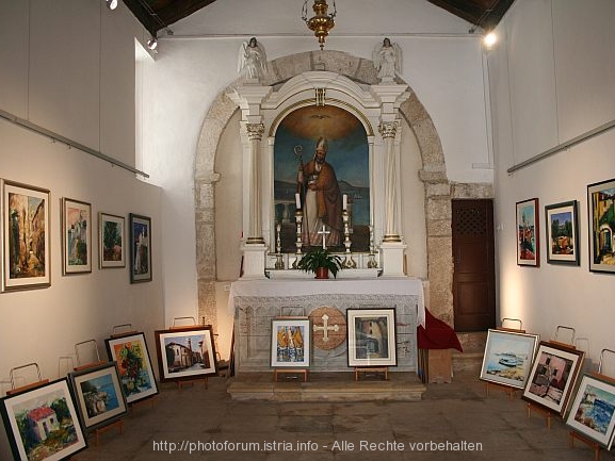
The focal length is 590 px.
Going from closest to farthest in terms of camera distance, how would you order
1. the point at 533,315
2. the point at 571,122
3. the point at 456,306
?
the point at 571,122, the point at 533,315, the point at 456,306

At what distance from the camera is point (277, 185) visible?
865cm

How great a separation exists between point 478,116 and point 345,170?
2.14 metres

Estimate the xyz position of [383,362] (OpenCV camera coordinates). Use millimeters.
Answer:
(885, 1545, 6831)

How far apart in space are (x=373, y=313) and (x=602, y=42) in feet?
12.3

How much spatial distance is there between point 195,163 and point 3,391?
15.8 ft

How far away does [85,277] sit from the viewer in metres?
6.02

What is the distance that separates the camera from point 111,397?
18.3 ft

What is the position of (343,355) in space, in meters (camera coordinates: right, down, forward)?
(0.44, 1.52, 7.15)

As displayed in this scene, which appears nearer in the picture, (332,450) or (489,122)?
(332,450)

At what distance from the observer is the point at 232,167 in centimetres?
882

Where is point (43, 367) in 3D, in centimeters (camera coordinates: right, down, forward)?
(-231, 120, 515)

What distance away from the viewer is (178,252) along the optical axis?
862 cm

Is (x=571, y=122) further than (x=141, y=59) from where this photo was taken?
No

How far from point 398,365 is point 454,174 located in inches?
122

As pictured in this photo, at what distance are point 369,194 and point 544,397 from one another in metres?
3.97

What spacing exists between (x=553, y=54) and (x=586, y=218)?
1920 mm

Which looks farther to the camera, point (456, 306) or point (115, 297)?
point (456, 306)

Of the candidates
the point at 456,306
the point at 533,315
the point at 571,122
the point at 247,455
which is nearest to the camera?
the point at 247,455

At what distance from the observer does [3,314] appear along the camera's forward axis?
4.54 m

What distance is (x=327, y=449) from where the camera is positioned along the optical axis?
16.1ft

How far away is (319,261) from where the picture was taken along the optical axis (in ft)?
25.4

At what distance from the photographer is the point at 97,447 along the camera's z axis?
5.13m
